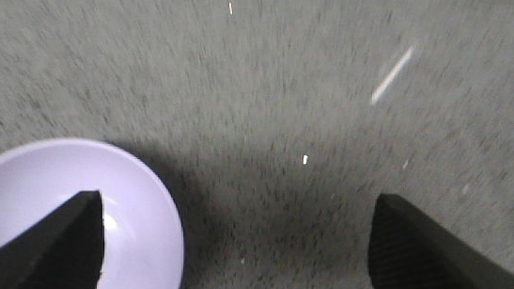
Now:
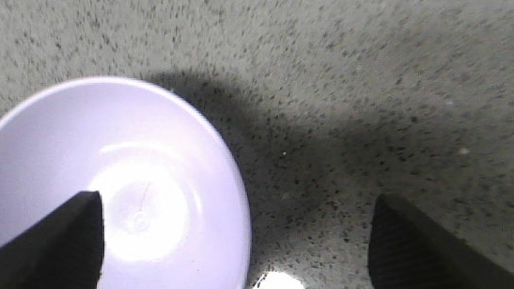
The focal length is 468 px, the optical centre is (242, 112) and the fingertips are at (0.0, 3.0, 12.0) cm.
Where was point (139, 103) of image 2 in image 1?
[87, 160]
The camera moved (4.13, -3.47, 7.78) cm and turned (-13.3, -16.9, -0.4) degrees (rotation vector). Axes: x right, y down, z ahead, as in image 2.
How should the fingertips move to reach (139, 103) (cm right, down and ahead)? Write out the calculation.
In image 1: (87, 160)
Lens distortion: small
Without the rotation = (87, 160) rotated by (13.3, 16.9, 0.4) degrees = (231, 50)
Disparity in x = 231 - 139 = 92 px
Pixels from centre = 231 - 242 = -11 px
Depth = (focal length * move right - pixels from centre * move ahead) / disparity = (468 * 4.13 - (-11) * 7.78) / 92 = (1932.84 - (-85.58)) / 92 = 2018.42 / 92 = 21.9 cm
Right of the camera = (x - centre x) * depth / focal length = (139 - 242) * 21.9 / 468 = -4.8 cm
Down from the camera = (y - centre y) * depth / focal length = (103 - 112) * 21.9 / 468 = -0.4 cm
From the fingertips = (right, down, depth) - fingertips = (-4.8, -0.4, 21.9) - (0.0, 3.0, 12.0) = (-4.8, -3.4, 9.9) cm
Between the fingers? no
